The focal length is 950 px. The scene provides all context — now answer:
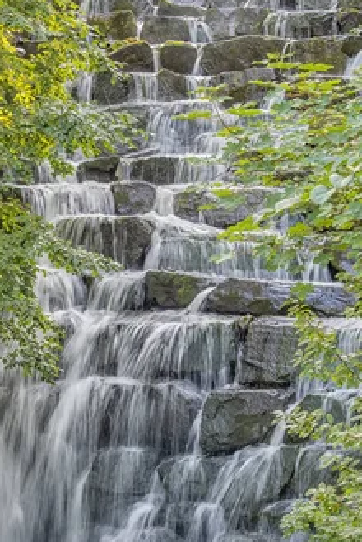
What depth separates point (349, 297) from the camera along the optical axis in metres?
11.9

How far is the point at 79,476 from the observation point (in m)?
10.9

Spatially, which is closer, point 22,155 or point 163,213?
point 22,155

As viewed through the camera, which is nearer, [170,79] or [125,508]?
[125,508]

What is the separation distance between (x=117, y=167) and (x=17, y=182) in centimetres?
186

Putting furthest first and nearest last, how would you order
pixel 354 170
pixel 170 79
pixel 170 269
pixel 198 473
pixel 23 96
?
pixel 170 79, pixel 170 269, pixel 198 473, pixel 23 96, pixel 354 170

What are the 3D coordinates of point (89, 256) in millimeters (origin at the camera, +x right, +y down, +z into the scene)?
(-845, -139, 8789)

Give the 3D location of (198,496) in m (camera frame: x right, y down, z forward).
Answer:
(0.18, 2.37, 10.13)

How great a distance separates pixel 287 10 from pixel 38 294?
10.9 m

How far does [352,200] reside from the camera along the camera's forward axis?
3.81 meters

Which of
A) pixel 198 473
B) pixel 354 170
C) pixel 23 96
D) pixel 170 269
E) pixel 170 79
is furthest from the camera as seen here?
pixel 170 79

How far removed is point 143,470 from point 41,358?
2.52 m

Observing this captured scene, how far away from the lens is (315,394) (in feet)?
32.4

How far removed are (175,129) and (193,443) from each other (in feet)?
26.2

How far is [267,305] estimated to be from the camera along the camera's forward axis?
1163 cm

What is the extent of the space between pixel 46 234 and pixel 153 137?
896 centimetres

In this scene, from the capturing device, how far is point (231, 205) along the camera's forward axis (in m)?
4.17

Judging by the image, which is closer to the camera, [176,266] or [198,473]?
[198,473]

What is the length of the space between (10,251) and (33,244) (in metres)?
0.27

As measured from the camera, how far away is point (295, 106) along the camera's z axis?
485cm

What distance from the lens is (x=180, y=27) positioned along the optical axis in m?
20.2

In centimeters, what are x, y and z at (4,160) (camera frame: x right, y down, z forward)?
(-149, -93, 795)

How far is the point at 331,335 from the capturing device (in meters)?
6.35
